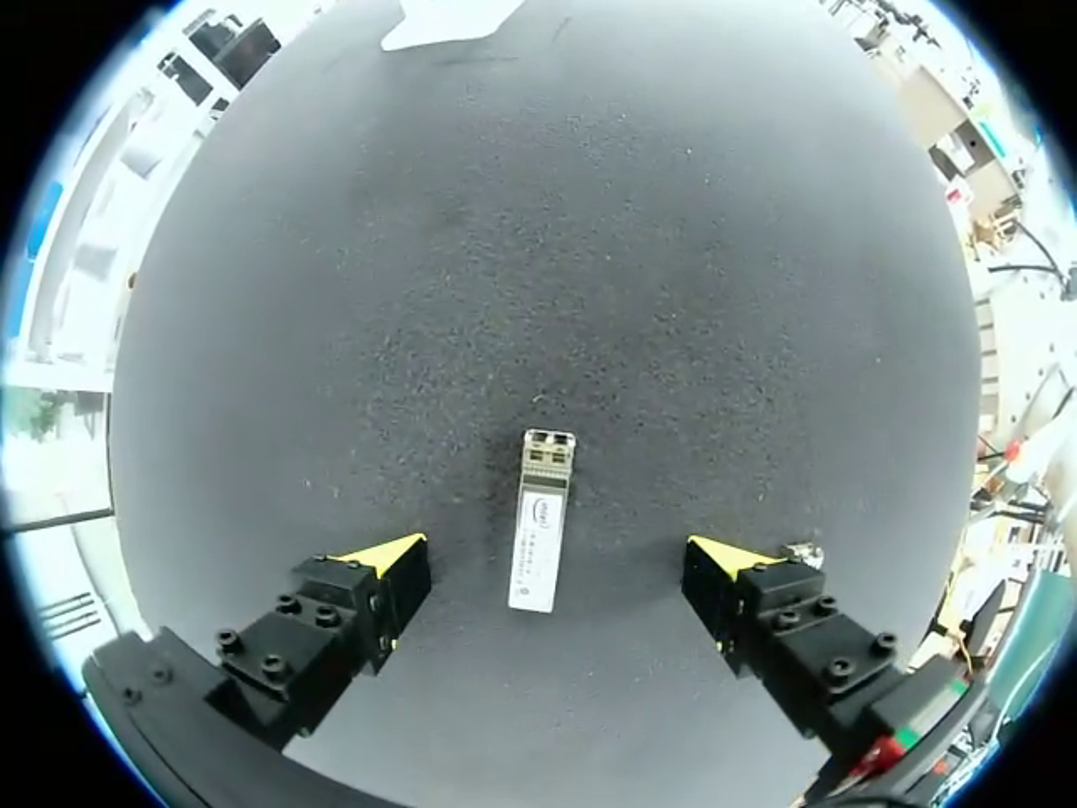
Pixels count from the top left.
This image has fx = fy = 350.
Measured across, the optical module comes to 13 millimetres.
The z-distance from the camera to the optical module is 95 millimetres.
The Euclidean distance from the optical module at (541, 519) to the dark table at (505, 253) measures 83 millimetres.
